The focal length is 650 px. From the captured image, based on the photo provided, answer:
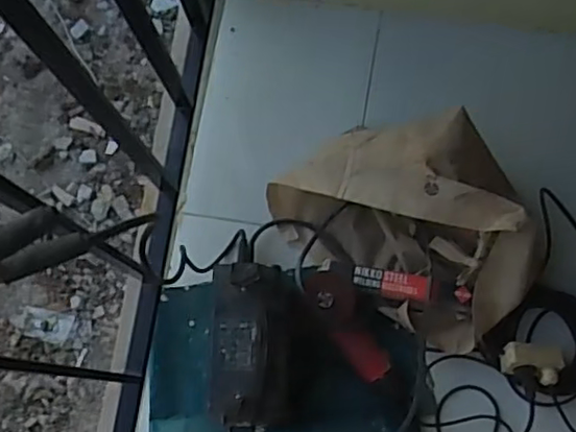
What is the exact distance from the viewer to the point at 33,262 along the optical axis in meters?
0.549

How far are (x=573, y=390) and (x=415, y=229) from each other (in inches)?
15.90

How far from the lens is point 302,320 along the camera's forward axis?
112.9 centimetres

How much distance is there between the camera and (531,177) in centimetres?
131.9

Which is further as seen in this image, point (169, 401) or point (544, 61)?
point (544, 61)

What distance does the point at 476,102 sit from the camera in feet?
4.674

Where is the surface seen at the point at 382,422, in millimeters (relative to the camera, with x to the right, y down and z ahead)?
(166, 363, 1117)

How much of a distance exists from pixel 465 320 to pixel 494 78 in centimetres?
57.0

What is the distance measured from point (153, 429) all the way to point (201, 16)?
0.753 meters

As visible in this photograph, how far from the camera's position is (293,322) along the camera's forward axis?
3.699ft

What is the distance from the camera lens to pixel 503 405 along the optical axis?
1104 mm

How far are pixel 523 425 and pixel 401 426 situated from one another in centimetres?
21.2

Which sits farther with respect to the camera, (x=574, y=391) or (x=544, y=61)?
(x=544, y=61)

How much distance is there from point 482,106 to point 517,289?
50.3 cm

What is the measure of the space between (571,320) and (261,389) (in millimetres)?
550

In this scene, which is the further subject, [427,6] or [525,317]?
[427,6]

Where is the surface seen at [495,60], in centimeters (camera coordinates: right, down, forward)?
(44.4, -33.3, 139.2)

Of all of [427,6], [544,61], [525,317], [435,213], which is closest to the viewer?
[435,213]

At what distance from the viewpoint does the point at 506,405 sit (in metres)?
1.100

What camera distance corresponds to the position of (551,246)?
1132mm

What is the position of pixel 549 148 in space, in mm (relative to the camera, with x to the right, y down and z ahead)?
(528, -136, 1291)

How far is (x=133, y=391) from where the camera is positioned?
1087 mm

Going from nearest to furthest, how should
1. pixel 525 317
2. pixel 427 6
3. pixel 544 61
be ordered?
pixel 525 317 → pixel 544 61 → pixel 427 6
